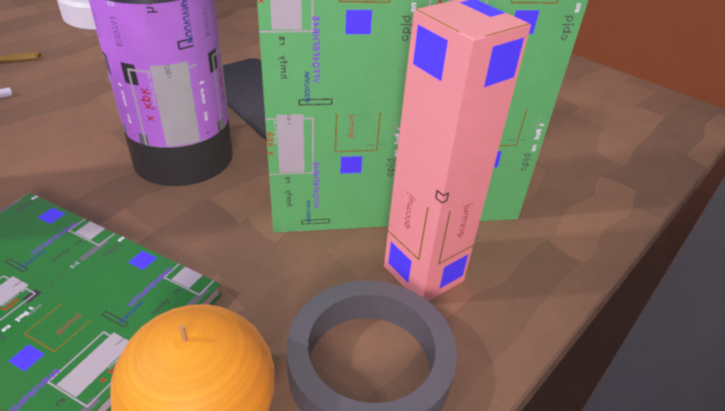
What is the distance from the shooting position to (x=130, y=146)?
1.485ft

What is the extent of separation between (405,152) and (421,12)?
85 mm

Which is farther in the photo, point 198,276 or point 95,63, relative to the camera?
point 95,63

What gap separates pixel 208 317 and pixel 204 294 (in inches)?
3.62

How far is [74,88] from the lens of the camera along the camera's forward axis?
1.894 ft

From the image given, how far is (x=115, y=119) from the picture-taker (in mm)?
536

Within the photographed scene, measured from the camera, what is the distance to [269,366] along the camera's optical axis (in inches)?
10.95

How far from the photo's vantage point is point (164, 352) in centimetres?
25.3

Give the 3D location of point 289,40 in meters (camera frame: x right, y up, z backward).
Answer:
(-0.044, 0.099, -0.325)

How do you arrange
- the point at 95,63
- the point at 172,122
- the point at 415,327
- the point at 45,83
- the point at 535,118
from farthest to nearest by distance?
1. the point at 95,63
2. the point at 45,83
3. the point at 172,122
4. the point at 535,118
5. the point at 415,327

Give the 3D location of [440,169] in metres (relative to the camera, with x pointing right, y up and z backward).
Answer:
(0.044, 0.020, -0.307)

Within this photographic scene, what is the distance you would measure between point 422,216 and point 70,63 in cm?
49.6

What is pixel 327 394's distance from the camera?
0.295 meters

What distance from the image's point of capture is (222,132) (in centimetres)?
46.3

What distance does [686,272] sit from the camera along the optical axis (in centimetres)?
159.2

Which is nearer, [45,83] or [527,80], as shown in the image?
[527,80]

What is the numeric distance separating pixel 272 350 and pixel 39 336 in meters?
0.140
